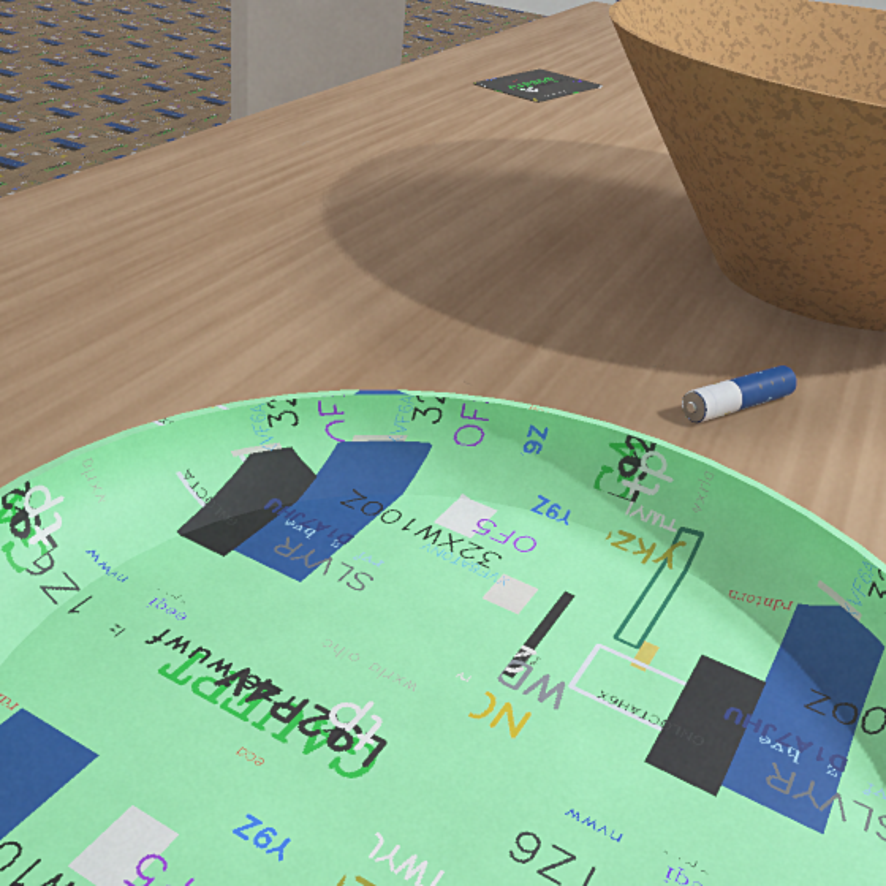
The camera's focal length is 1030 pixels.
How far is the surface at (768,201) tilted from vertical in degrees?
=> 35
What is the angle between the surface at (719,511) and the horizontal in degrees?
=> 59
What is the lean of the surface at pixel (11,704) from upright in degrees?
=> 90
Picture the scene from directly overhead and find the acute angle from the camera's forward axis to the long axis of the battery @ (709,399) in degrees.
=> 53
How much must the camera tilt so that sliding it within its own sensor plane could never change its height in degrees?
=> 58
